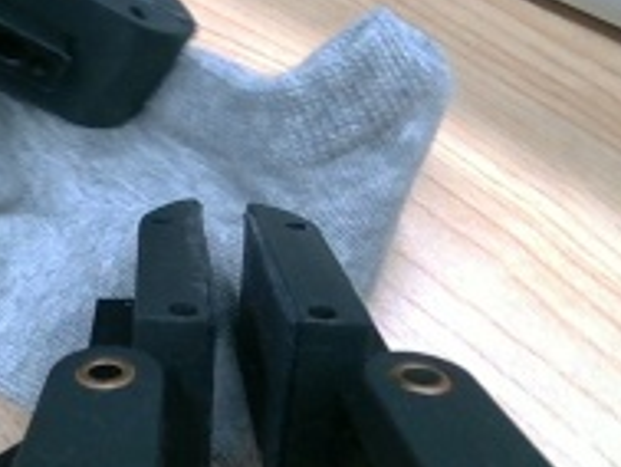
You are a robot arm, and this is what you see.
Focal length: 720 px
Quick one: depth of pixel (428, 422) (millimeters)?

Somewhere near 64 millimeters.

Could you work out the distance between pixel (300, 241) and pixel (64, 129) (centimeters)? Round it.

It comes to 4 centimeters.

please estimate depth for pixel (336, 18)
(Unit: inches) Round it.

About 7 inches.

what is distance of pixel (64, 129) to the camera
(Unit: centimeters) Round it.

That's 11 centimeters.

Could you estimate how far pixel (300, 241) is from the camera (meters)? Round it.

Estimated at 0.09 meters.

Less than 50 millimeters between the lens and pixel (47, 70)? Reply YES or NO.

NO

